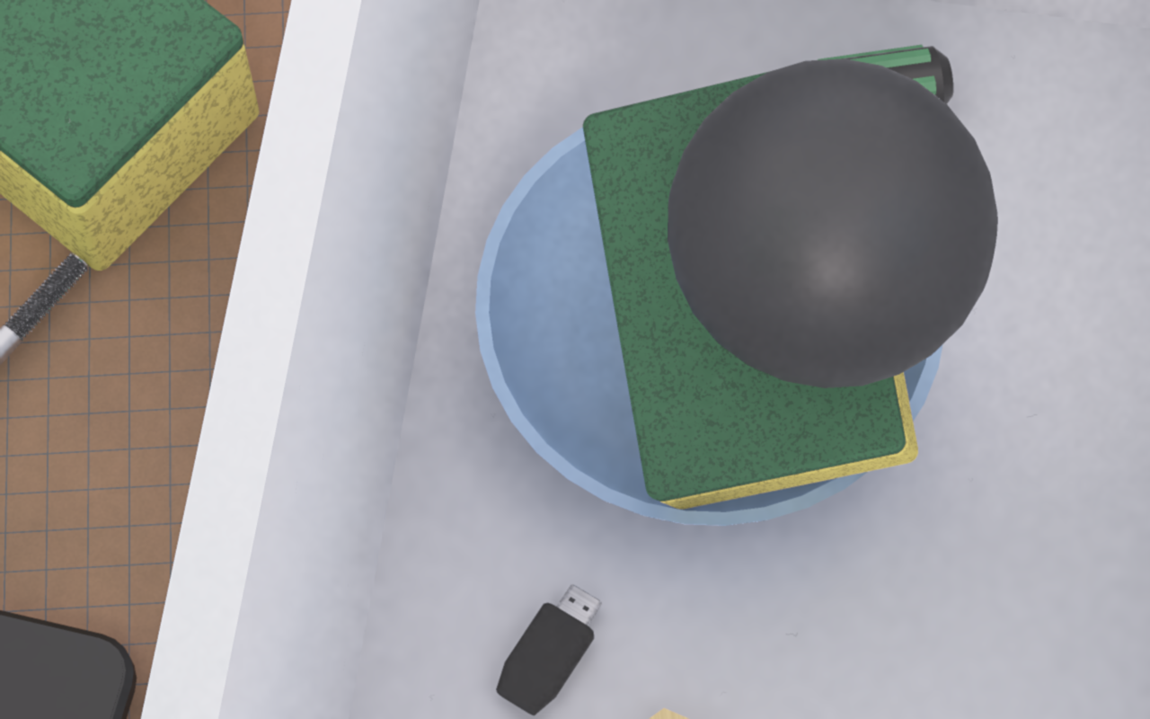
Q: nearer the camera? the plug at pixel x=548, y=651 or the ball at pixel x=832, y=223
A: The ball
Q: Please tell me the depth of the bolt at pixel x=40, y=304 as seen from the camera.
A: Approx. 0.671 m
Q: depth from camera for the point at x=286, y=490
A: Approx. 0.504 m
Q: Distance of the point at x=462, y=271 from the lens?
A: Approx. 0.678 m
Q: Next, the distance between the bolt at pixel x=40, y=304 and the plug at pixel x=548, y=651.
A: Approx. 0.145 m
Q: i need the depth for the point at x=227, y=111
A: Approx. 0.679 m
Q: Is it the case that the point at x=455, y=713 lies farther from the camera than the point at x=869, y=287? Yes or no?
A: Yes
